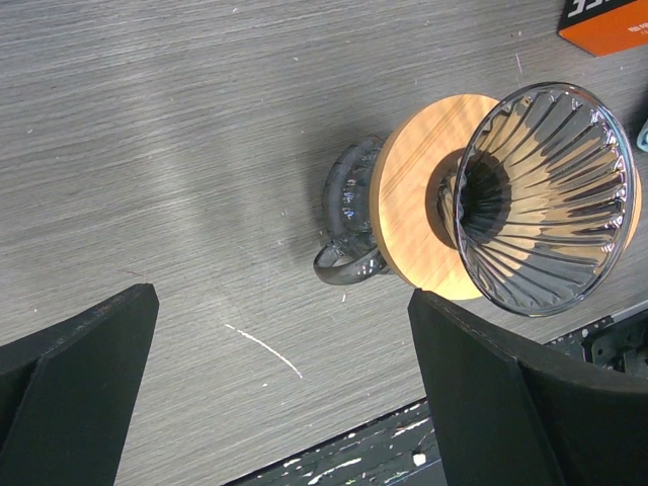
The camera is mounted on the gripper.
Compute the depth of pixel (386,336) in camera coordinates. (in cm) The depth is 37.8 cm.
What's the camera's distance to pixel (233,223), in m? I'd say 0.319 m.
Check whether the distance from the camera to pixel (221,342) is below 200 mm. no
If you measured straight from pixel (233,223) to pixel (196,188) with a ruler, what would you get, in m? Estimated: 0.036 m.
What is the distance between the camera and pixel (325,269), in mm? That's 290 mm.
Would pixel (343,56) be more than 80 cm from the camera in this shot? no
